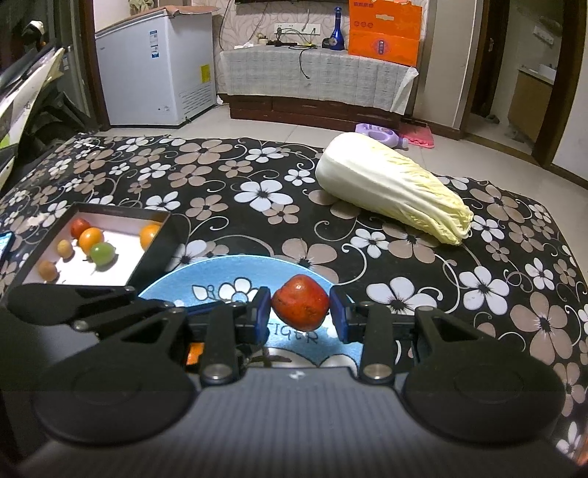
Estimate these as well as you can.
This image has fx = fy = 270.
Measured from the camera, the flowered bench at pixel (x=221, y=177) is 0.397 metres away.
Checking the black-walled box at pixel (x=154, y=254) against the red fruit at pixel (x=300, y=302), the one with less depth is the red fruit.
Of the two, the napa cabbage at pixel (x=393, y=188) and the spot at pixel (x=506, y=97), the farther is the spot at pixel (x=506, y=97).
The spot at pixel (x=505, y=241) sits 0.306 metres from the camera.
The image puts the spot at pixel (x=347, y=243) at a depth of 0.301 metres.
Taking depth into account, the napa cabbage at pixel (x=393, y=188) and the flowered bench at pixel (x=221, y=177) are 0.249 metres apart.
